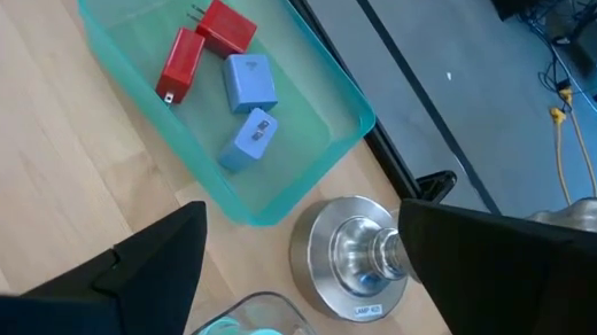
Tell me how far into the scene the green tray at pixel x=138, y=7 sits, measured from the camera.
about 0.356 meters

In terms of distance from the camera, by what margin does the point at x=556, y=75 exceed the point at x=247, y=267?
about 2.189 meters

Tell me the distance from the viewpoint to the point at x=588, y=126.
about 2.560 meters

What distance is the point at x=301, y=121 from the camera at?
about 0.433 meters

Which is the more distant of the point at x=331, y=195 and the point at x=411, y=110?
the point at x=411, y=110

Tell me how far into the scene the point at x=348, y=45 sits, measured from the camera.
about 1.708 meters

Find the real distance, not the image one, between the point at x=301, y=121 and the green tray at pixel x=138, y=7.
about 0.209 meters

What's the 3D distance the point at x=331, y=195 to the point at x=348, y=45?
about 1.424 meters

